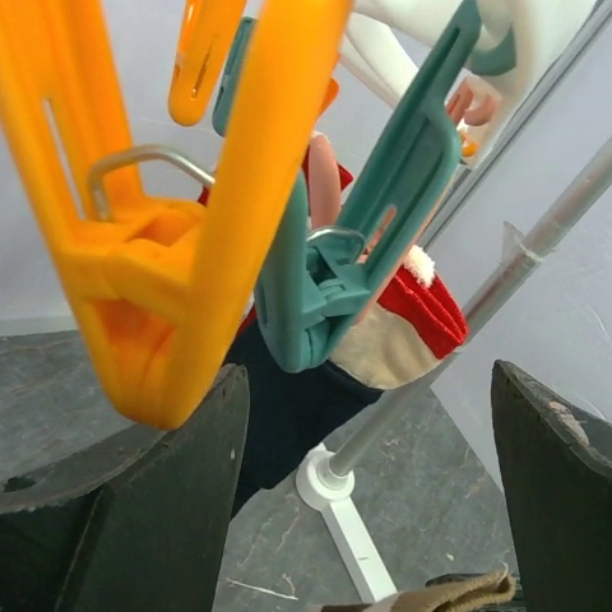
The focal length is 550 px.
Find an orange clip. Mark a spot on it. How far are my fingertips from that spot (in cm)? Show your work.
Where the fingertips would meet: pixel (368, 377), depth ≈ 14.9 cm
Orange clip: pixel (193, 45), depth ≈ 22.1 cm
Forward = object depth − fingertip depth = 22.1 − 14.9 = 7.2 cm
Right of the fingertips ≈ -7.2 cm
Down from the fingertips ≈ -12.4 cm
Total distance = √(forward² + right² + down²) = √(7.2² + (-7.2)² + (-12.4)²) = 16.0 cm
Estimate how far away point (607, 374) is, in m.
0.680
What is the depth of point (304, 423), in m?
0.294
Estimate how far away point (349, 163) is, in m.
0.649
